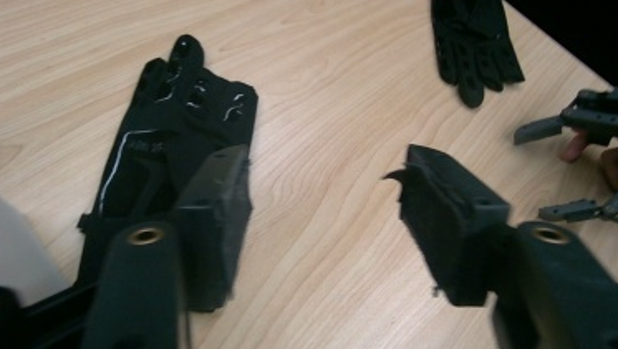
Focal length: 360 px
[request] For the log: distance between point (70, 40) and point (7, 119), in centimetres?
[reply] 9 centimetres
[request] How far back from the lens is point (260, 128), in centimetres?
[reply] 30 centimetres
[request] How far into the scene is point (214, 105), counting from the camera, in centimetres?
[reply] 28 centimetres
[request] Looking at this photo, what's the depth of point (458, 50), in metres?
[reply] 0.39 metres
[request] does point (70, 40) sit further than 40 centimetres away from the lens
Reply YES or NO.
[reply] NO
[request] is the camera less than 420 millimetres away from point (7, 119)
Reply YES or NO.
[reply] YES
